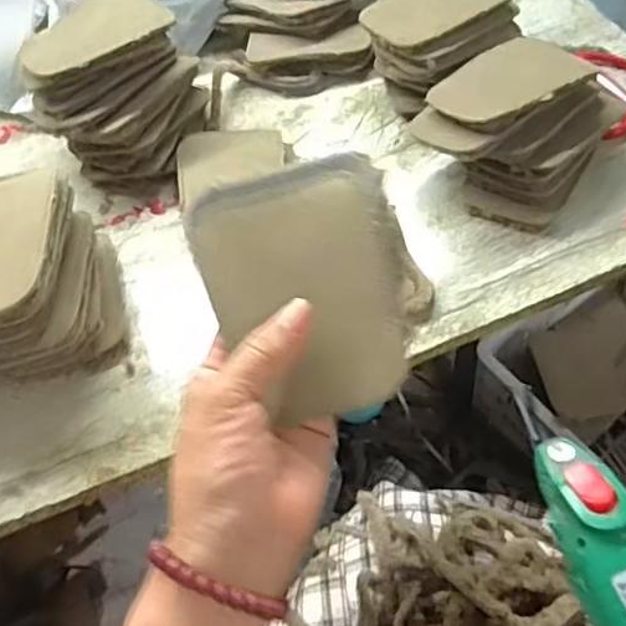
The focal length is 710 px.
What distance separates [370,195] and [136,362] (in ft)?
0.805

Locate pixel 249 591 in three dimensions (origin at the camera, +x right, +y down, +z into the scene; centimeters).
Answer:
(-2.6, 11.5, 30.1)

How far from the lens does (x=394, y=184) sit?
1.926 feet

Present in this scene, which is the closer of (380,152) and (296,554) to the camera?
(296,554)

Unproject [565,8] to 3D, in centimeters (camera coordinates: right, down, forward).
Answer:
(25.4, -30.7, 69.7)

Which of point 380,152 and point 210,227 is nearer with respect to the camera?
point 210,227

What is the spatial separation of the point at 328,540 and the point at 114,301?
8.88 inches

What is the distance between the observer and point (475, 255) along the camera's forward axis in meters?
0.539

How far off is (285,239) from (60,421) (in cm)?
24.5

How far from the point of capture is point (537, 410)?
829 mm

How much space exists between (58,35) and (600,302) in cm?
77.0

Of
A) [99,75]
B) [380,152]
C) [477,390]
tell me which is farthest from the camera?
[477,390]

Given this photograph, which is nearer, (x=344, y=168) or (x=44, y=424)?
(x=344, y=168)

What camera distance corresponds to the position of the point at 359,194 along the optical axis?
346 mm

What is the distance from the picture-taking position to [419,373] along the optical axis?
3.751ft

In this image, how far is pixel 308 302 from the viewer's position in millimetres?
330

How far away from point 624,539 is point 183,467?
180 mm

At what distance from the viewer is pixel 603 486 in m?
0.286

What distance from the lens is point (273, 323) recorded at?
0.326 metres

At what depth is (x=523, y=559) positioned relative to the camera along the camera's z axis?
15.93 inches

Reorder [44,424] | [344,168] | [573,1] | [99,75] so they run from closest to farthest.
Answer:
[344,168] → [44,424] → [99,75] → [573,1]

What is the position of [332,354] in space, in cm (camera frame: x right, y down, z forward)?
(0.9, 1.9, 33.2)

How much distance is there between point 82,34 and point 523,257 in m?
0.389
